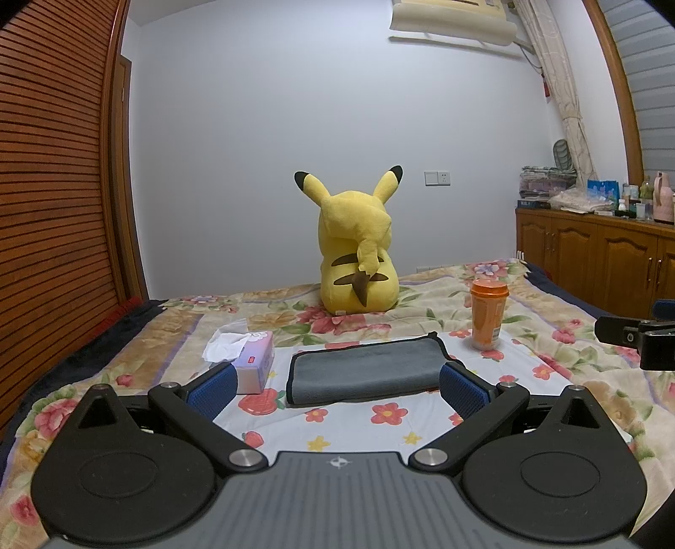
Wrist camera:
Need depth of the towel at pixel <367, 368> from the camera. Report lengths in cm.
Roughly 55.0 cm.
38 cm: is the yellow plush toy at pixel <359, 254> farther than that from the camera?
Yep.
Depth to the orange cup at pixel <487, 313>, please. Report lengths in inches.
Depth: 22.3 in.
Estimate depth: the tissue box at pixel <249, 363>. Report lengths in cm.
It's roughly 50.2 cm from the lens.
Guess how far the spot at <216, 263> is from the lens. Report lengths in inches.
Its depth is about 72.9 in.
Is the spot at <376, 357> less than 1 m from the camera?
Yep.
